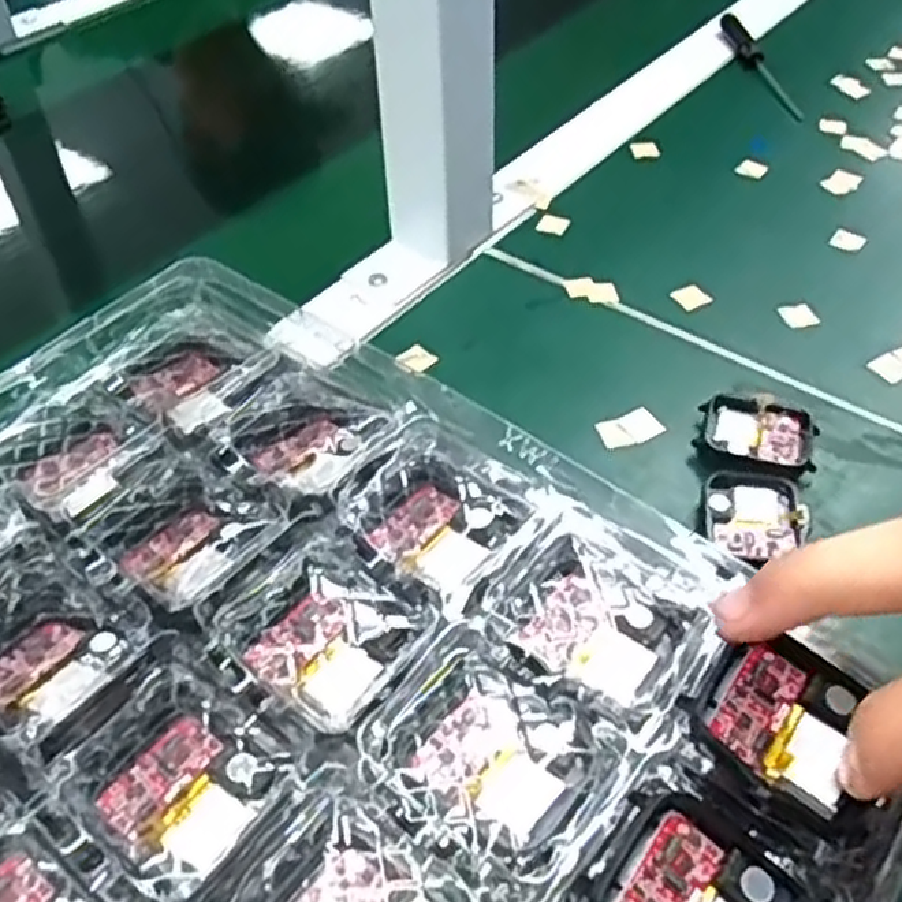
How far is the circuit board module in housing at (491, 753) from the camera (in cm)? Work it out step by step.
Endpoints: (391, 716), (587, 806)
Real span ≈ 5.2 cm
Span in pixels = √((587 − 391)² + (806 − 716)²) = 216 px
Focal length ≈ 920 px
Depth = focal length × real span ÷ span in pixels = 920 × 5.2 ÷ 216 = 22.1 cm
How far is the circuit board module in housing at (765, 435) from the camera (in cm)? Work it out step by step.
Endpoints: (698, 408), (819, 434)
Real span ≈ 5.2 cm
Span in pixels = √((819 − 698)² + (434 − 408)²) = 124 px
Depth = focal length × real span ÷ span in pixels = 920 × 5.2 ÷ 124 = 38.6 cm
